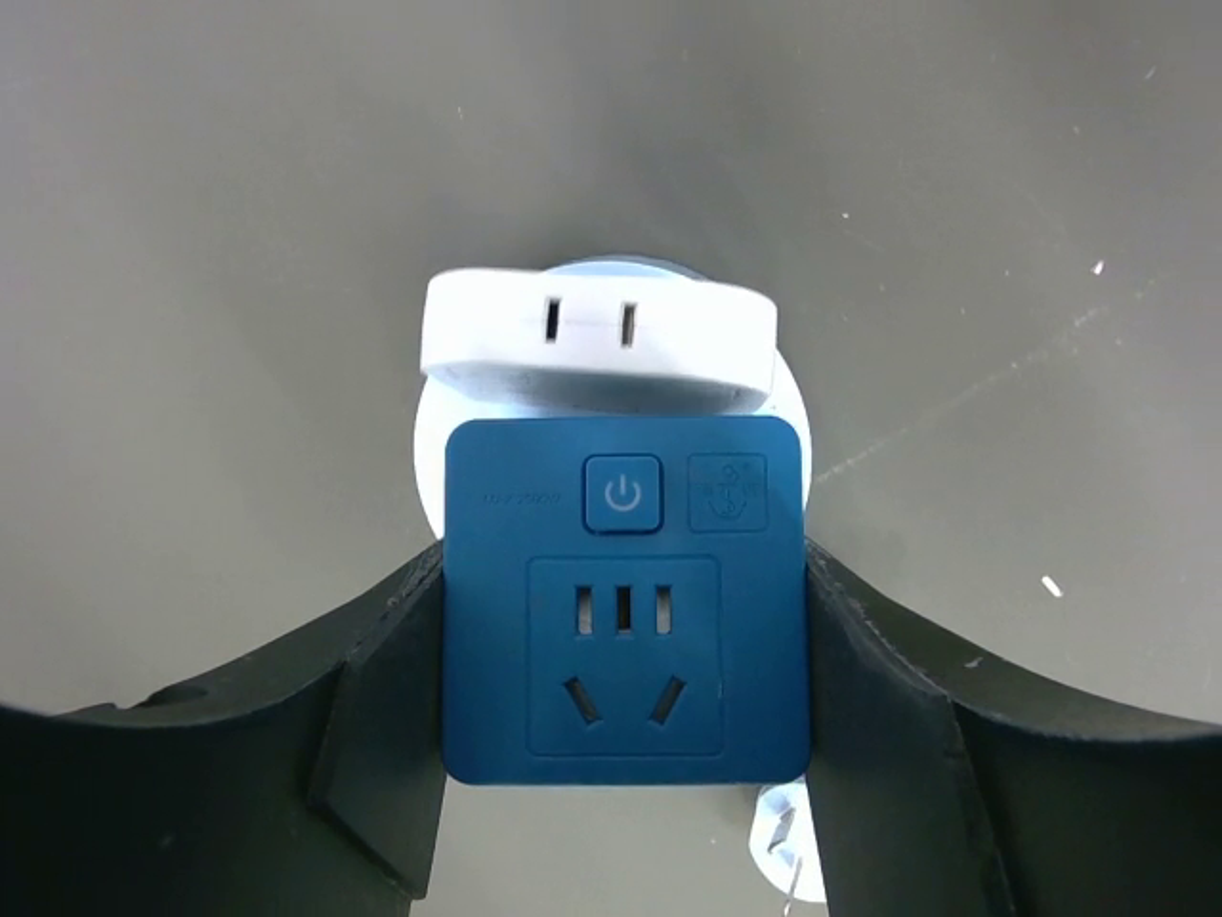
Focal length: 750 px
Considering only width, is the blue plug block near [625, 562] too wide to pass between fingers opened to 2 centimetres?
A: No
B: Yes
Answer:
B
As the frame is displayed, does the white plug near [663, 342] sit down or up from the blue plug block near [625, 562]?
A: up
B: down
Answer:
A
